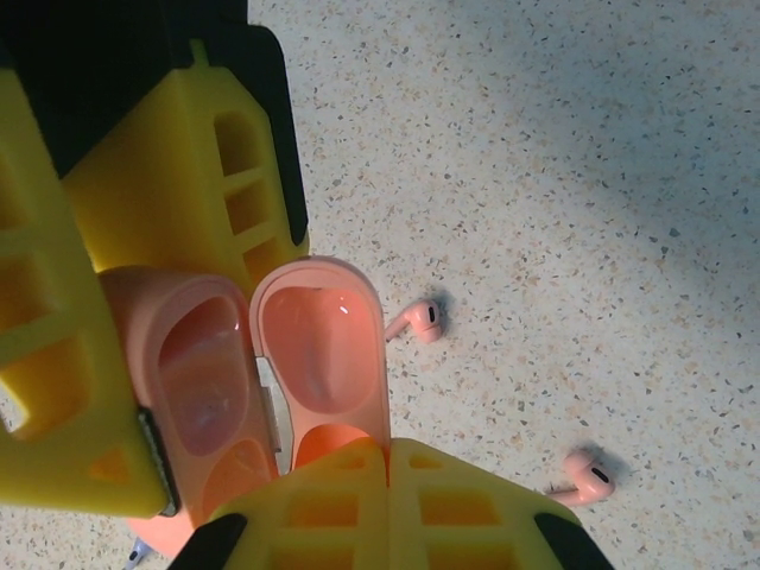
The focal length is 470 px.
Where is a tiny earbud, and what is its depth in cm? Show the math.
Location: (416, 321)
Edge pixels: (392, 320), (439, 320)
Size in pixels = 439 − 392 = 47 px
Physical size ≈ 2.5 cm
Distance = focal length × physical size / size in pixels = 470 × 2.5 / 47 = 25.0 cm
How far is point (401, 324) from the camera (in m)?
0.236
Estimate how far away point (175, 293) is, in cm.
6.9
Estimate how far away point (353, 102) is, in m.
0.267
